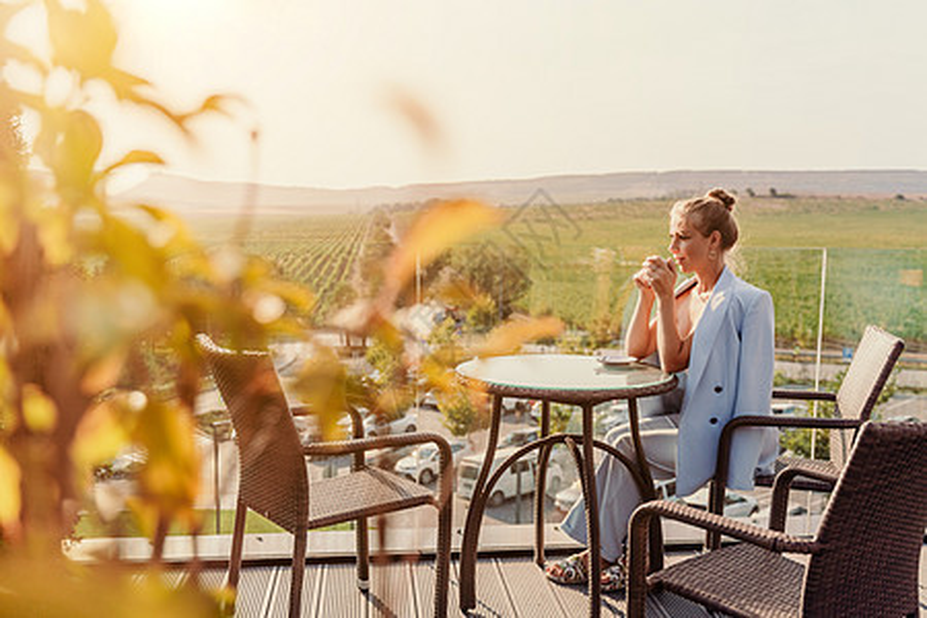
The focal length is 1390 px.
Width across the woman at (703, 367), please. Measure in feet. 1.6 feet.
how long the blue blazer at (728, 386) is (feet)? 2.2 feet.
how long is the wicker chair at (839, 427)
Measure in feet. 2.9 feet.
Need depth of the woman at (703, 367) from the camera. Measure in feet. 14.6 feet.
